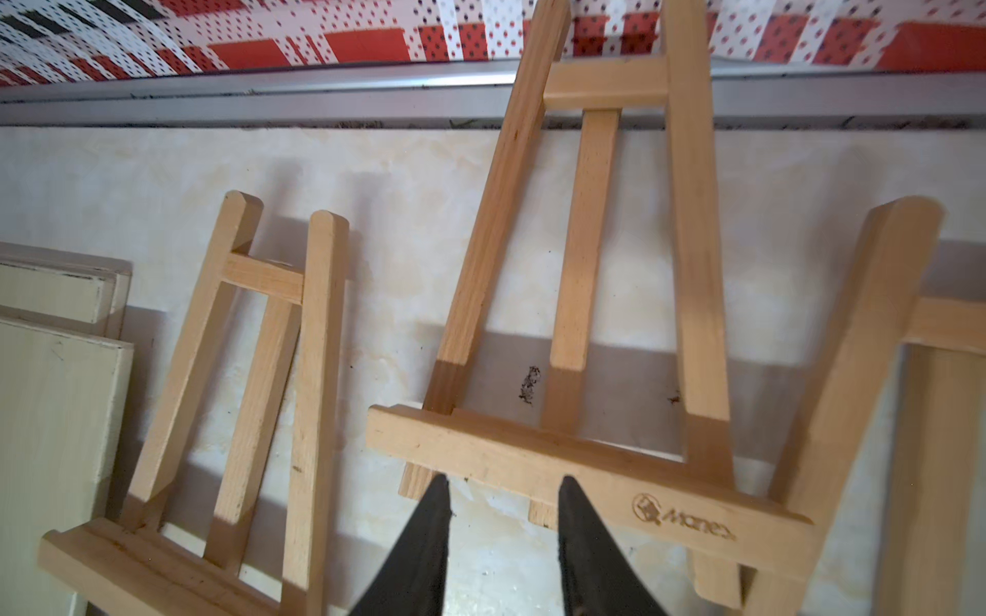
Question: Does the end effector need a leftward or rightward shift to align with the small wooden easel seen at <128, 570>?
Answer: left

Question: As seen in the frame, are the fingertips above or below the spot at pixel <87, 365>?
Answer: below

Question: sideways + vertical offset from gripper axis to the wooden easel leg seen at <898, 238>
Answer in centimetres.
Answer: 17 cm right, then 5 cm up

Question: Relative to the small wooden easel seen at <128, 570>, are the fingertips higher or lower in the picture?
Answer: higher

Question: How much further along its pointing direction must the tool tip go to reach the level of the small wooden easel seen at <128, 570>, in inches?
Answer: around 2 in

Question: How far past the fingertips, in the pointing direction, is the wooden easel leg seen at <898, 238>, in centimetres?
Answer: around 8 cm

